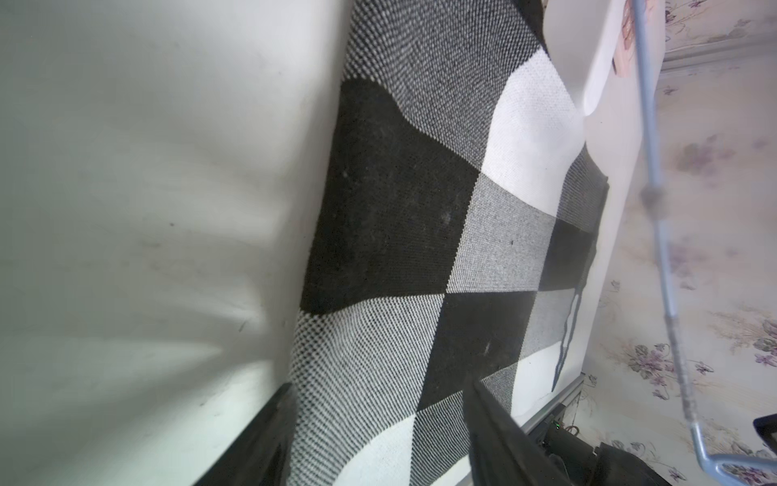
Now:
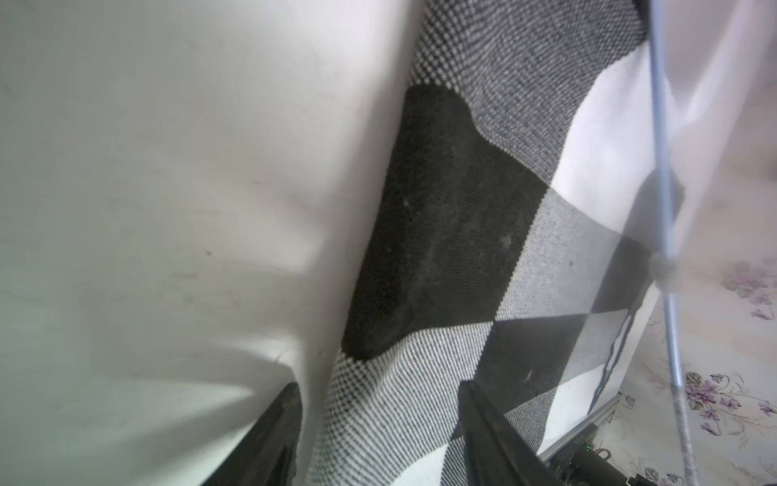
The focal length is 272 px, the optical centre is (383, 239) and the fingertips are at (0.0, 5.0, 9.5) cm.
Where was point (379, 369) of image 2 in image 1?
[336, 325]
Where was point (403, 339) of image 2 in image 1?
[358, 304]
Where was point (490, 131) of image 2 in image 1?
[419, 121]
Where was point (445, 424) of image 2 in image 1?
[409, 393]
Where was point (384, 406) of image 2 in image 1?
[345, 366]
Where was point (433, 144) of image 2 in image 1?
[364, 126]
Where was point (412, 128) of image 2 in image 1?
[345, 114]
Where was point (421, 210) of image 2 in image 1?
[359, 181]
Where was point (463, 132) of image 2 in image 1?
[390, 117]
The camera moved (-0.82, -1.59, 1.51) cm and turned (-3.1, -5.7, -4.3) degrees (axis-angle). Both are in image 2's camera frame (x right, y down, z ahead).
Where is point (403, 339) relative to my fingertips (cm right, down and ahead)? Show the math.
In image 1: (358, 304)
Lens distortion: small
With the camera's turn undone = (358, 304) rotated by (3.1, 5.7, 4.3) degrees = (381, 287)
Parallax in y = 287 - 339 = -52 px
Pixels from centre = 287 - 239 = 48 px
Depth = (focal length * move down - pixels from centre * move ahead) / parallax = (272 * (-1.59) - 48 * 1.51) / (-52) = (-432.48 - 72.48) / (-52) = -504.96 / (-52) = 9.7 cm
Right of the camera ≈ 0.7 cm
Down from the camera ≈ 3.3 cm
Offset = (right, down, depth) - fingertips = (0.7, 3.3, 9.7) - (0.0, 5.0, 9.5) = (0.7, -1.7, 0.2) cm
Would the fingertips close on that exact spot? maybe
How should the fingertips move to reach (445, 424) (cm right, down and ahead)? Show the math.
In image 1: (409, 393)
Lens distortion: small
With the camera's turn undone = (409, 393) rotated by (3.1, 5.7, 4.3) degrees = (425, 378)
Parallax in y = 378 - 424 = -46 px
Pixels from centre = 378 - 239 = 139 px
Depth = (focal length * move down - pixels from centre * move ahead) / parallax = (272 * (-1.59) - 139 * 1.51) / (-46) = (-432.48 - 209.89) / (-46) = -642.37 / (-46) = 14.0 cm
Right of the camera ≈ 3.2 cm
Down from the camera ≈ 8.9 cm
Offset = (right, down, depth) - fingertips = (3.2, 8.9, 14.0) - (0.0, 5.0, 9.5) = (3.2, 3.9, 4.5) cm
Would the fingertips close on that exact spot? no
